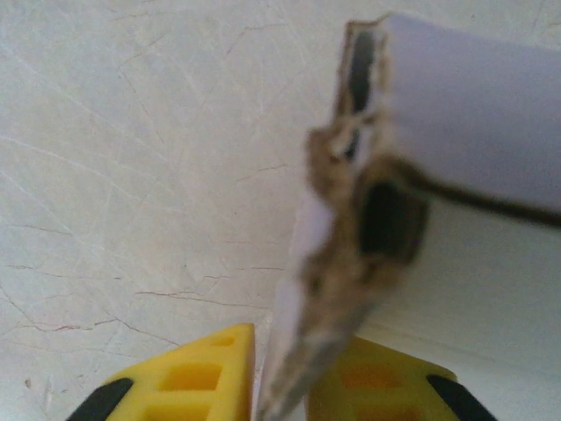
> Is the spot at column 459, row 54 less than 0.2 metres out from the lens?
yes
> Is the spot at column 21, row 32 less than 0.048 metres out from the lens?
no
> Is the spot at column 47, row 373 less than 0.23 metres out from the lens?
yes
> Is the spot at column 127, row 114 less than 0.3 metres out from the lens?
yes
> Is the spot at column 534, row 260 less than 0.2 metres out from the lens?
yes
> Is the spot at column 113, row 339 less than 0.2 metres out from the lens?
yes
